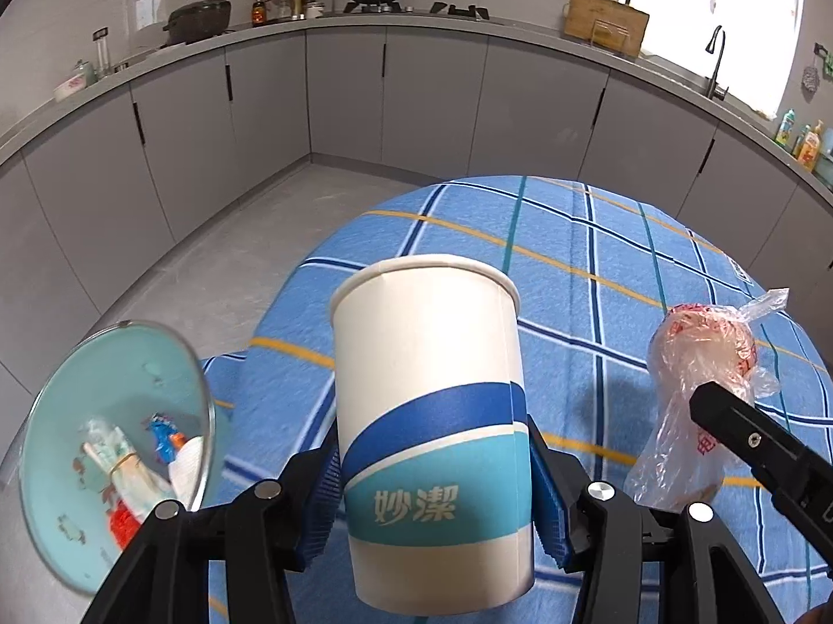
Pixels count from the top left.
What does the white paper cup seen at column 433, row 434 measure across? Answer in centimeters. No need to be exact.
5
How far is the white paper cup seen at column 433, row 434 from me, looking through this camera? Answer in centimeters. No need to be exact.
7
